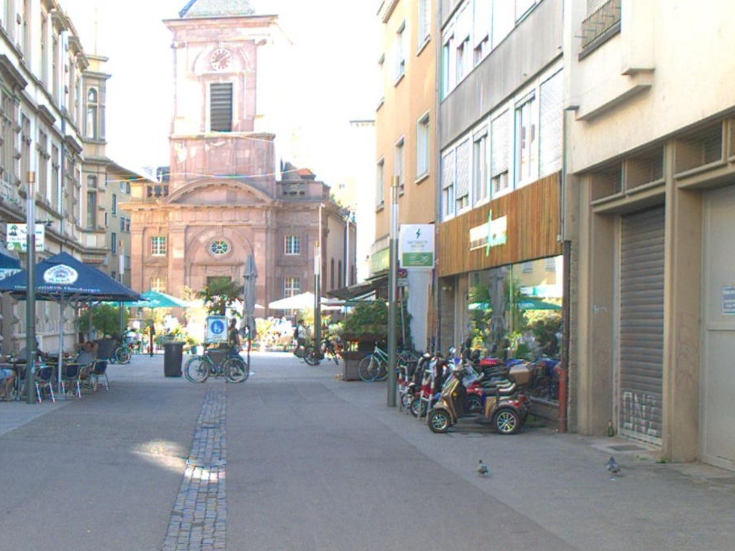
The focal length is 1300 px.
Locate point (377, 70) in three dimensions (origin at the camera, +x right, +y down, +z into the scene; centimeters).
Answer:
(30, -672, 4559)

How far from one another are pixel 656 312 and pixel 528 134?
5.80 meters

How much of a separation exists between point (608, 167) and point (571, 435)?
12.2ft

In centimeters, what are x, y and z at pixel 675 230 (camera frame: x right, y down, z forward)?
(362, -50, 1597)

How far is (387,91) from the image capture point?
4283 centimetres

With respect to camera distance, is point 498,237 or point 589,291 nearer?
point 589,291

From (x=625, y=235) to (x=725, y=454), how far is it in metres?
4.86

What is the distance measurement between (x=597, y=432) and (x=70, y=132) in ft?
118

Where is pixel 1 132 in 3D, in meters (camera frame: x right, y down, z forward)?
(-9.87, -3.70, 34.56)

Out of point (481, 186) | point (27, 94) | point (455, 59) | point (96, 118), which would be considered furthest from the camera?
point (96, 118)

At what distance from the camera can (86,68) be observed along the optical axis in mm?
55602

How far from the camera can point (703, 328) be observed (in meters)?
15.9

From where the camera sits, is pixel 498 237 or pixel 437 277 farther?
pixel 437 277

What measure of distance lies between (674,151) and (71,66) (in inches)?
1511

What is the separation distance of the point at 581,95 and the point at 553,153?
2.27 metres

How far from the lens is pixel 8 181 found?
36402 millimetres

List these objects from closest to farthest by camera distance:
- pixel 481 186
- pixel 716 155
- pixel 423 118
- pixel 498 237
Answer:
pixel 716 155 → pixel 498 237 → pixel 481 186 → pixel 423 118

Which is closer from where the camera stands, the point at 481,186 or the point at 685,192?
the point at 685,192

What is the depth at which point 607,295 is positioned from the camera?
1944 cm

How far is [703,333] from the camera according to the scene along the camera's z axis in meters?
15.9

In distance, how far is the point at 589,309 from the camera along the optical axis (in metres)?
19.5

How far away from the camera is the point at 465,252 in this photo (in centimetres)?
2824

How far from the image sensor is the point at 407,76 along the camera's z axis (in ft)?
126
